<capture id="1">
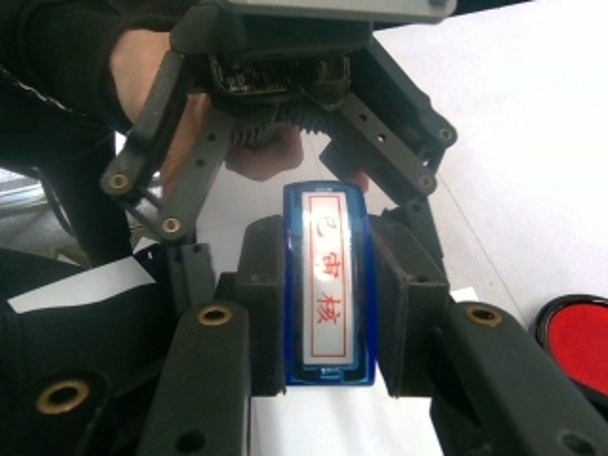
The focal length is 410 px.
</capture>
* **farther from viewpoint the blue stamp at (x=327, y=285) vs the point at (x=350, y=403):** point at (x=350, y=403)
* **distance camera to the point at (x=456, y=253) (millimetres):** 292
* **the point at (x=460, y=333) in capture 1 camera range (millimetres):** 68
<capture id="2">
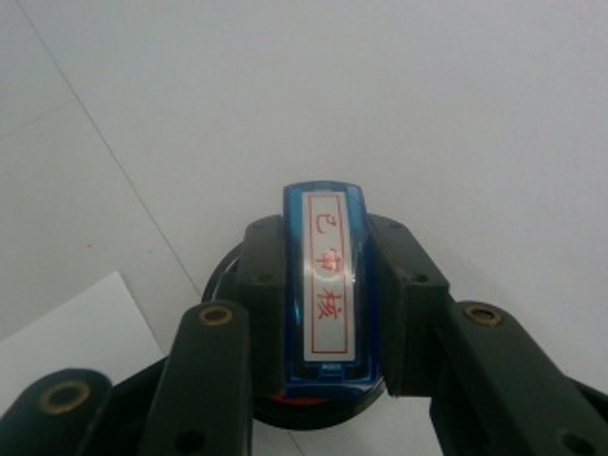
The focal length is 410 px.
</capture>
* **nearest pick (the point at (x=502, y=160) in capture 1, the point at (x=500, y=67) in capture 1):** point at (x=502, y=160) in capture 1
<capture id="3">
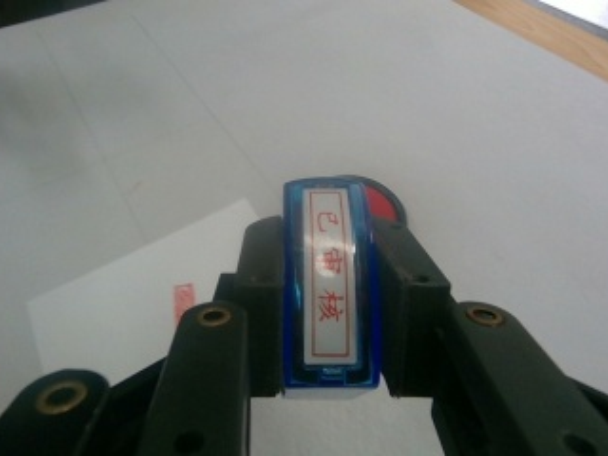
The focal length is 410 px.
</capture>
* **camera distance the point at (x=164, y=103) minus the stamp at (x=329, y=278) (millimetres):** 257
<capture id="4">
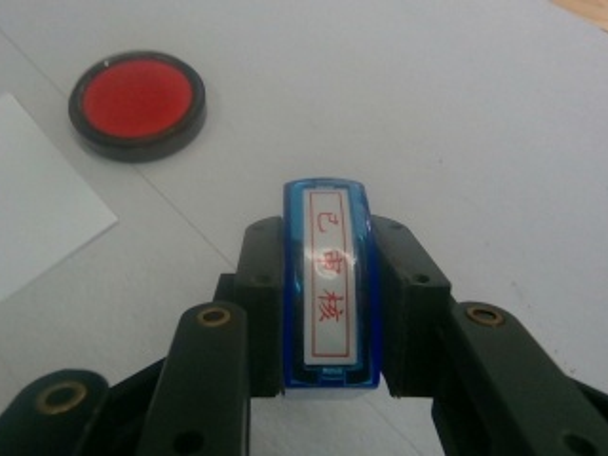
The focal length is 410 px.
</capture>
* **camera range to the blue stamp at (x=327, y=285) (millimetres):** 89
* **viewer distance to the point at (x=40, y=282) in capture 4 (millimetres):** 172
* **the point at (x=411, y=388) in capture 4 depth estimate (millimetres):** 80
